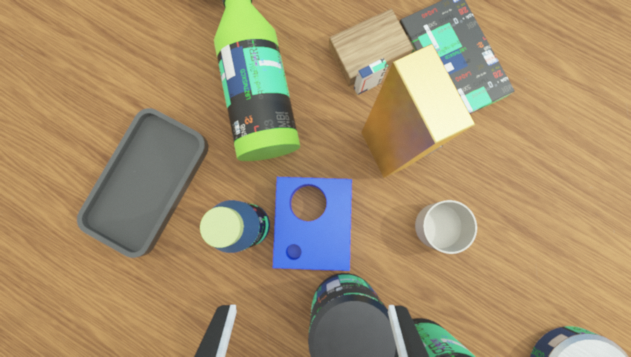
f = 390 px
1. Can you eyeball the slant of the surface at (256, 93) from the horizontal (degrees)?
5°
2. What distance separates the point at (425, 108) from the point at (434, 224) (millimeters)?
202 millimetres
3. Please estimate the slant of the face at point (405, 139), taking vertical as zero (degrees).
0°
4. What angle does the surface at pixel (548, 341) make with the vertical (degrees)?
0°
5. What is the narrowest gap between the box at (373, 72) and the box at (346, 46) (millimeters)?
3 millimetres
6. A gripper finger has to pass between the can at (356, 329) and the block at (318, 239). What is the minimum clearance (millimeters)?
5 millimetres
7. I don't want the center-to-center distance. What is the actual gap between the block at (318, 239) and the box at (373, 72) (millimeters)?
93 millimetres
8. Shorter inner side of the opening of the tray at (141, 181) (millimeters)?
71 millimetres
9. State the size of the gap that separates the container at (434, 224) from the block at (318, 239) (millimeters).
67 millimetres
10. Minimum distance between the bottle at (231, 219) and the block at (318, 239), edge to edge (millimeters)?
8 millimetres
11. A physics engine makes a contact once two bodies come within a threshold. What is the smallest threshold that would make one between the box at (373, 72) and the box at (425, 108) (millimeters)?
38 millimetres
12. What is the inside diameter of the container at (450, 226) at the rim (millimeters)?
47 millimetres
